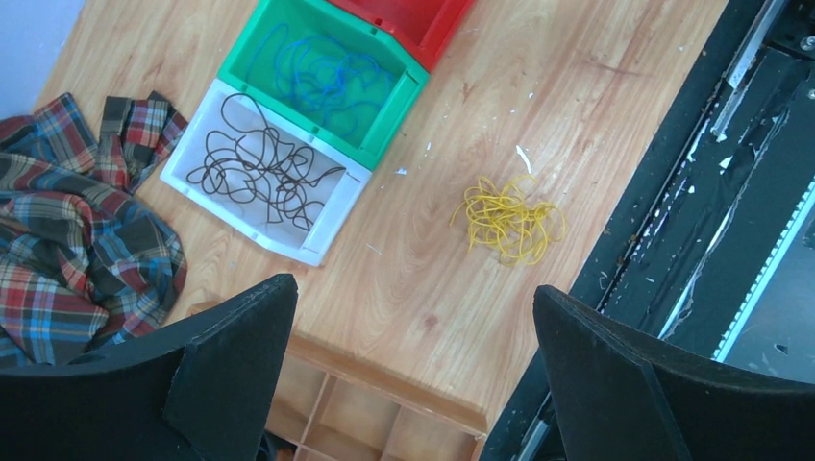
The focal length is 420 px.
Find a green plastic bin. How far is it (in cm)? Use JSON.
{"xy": [358, 130], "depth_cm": 47.9}
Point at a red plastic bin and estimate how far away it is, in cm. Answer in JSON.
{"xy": [420, 21], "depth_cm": 47.5}
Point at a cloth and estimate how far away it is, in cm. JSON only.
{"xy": [91, 254], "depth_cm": 49.2}
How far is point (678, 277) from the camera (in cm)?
43.4
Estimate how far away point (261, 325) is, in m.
0.118
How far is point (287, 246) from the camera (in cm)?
42.5
